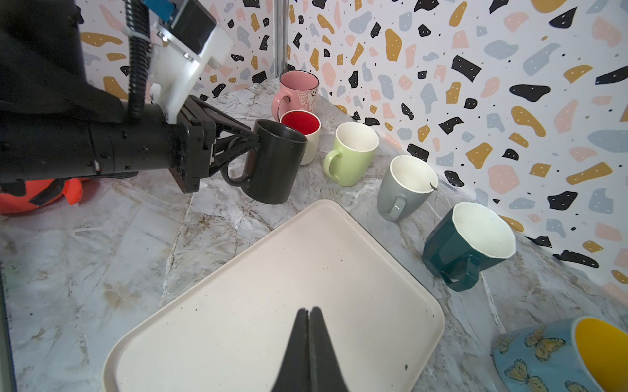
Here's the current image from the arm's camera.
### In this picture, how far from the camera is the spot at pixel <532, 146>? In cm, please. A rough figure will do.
40cm

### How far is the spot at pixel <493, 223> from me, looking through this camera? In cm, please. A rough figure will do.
32cm

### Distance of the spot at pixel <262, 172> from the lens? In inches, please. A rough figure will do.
12in

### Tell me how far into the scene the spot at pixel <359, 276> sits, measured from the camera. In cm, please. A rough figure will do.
35cm

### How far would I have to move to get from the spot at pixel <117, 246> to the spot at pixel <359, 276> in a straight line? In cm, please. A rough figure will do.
38cm

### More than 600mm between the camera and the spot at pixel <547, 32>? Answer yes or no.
No

